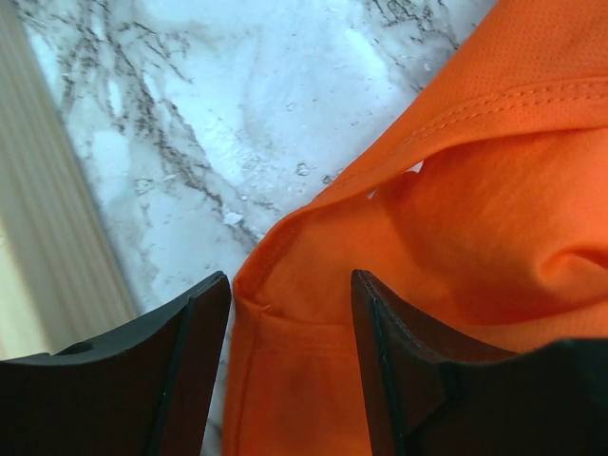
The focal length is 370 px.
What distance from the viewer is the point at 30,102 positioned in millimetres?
157

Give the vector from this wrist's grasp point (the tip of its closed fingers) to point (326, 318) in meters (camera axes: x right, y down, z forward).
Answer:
(0.015, 0.016, 0.000)

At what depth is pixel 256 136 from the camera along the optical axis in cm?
16.4

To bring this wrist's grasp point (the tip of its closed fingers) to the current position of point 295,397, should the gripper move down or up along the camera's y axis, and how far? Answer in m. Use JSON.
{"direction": "down", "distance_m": 0.047}

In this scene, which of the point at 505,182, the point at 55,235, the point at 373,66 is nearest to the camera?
the point at 505,182

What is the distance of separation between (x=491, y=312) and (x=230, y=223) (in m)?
0.107

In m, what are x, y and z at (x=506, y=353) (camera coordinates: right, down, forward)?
(0.037, 0.023, 0.069)

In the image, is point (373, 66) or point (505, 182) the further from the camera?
point (373, 66)

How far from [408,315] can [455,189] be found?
52 mm

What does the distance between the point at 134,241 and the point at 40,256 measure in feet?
0.142

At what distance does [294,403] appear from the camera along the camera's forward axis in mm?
148

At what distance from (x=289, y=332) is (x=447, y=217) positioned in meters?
0.072

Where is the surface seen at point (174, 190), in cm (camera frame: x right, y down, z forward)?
(-5.9, -1.9, 16.5)

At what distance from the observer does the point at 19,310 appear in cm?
11.2

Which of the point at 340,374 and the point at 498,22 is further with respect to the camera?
the point at 340,374

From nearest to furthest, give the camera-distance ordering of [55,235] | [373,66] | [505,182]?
[505,182] < [55,235] < [373,66]

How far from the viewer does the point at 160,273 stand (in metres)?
0.163

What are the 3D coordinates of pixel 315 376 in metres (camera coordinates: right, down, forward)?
(0.003, 0.057, 0.147)

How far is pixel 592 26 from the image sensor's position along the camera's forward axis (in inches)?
4.04

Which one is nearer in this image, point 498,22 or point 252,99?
point 498,22

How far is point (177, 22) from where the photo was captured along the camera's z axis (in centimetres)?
17.1

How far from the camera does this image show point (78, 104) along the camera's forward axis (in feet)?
0.567

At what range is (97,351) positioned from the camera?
0.231 feet

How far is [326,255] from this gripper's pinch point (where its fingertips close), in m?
0.018

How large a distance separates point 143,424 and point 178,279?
0.096 meters

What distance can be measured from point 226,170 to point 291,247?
0.045 metres

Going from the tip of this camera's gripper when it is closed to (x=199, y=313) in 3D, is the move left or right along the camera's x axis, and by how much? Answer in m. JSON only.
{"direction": "left", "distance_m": 0.023}
